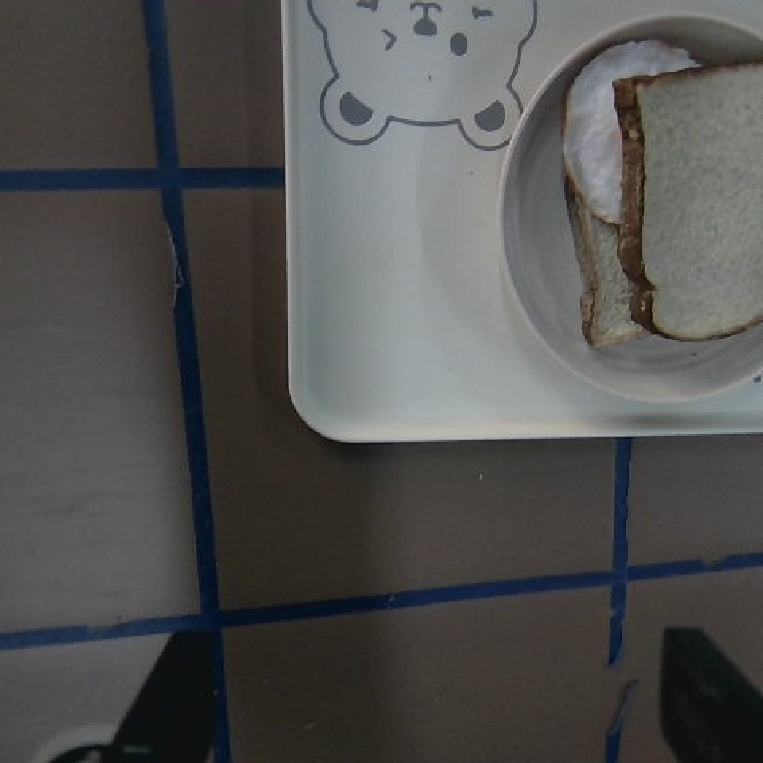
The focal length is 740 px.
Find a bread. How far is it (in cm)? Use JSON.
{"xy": [712, 135], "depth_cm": 36.4}
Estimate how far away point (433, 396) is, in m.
0.42
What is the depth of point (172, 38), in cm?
36.9
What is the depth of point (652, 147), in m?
0.36
